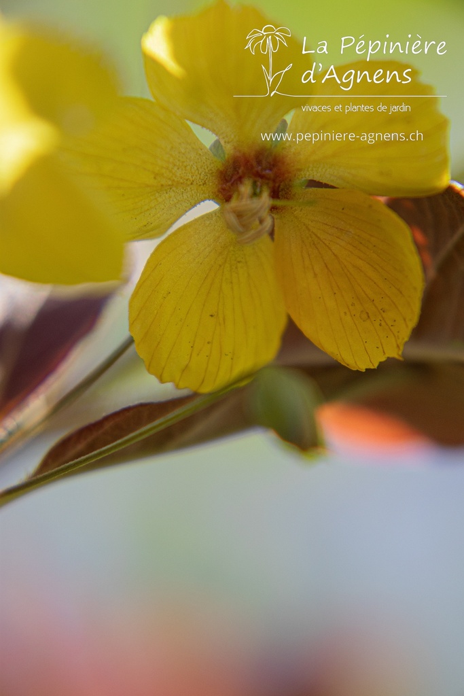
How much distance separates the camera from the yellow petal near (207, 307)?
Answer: Approx. 0.059 m.
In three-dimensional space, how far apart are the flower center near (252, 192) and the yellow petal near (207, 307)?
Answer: Approx. 0.008 m.
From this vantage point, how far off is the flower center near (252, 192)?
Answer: Approx. 0.058 m.
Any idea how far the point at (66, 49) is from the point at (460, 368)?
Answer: Approx. 0.049 m.
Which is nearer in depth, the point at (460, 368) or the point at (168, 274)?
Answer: The point at (168, 274).
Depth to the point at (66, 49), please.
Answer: Approx. 0.045 m.
